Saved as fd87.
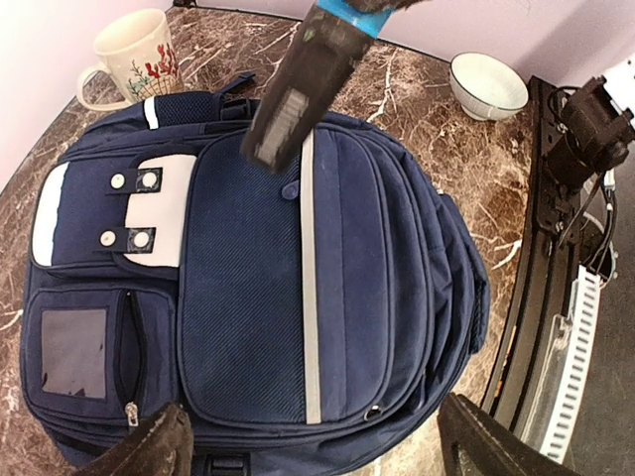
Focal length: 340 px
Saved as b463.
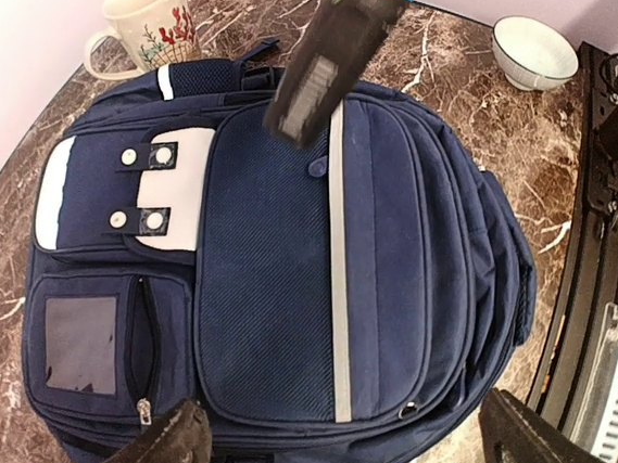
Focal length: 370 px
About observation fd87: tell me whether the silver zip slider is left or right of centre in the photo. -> Left
